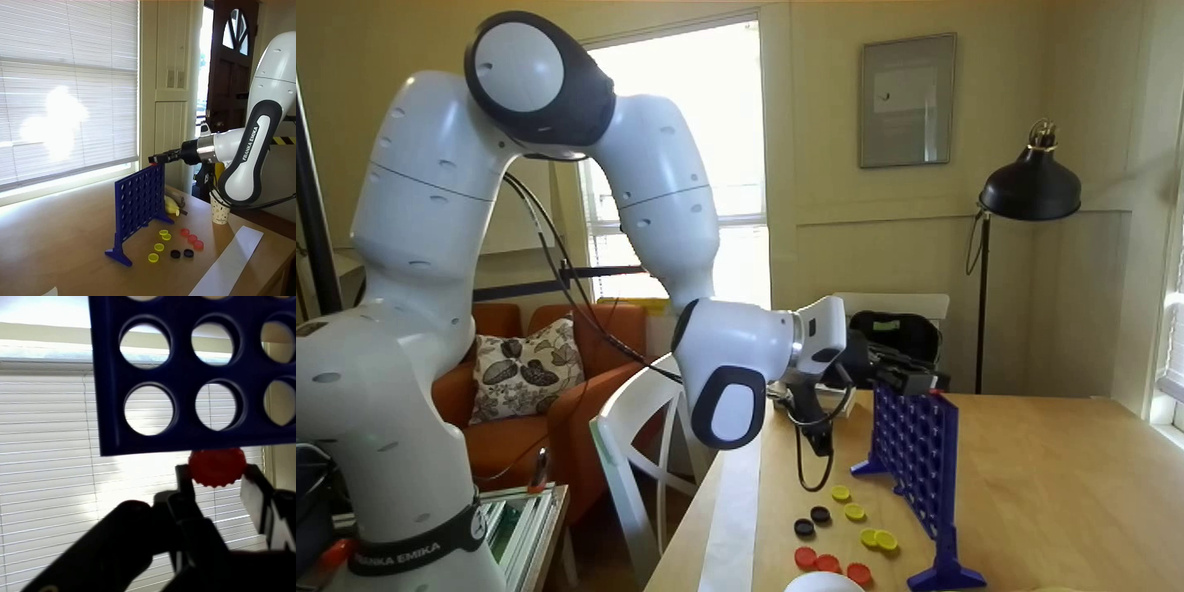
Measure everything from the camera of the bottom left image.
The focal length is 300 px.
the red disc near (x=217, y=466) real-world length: 1.2 in.
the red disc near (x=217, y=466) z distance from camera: 6.2 in.
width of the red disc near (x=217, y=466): 0.8 in.
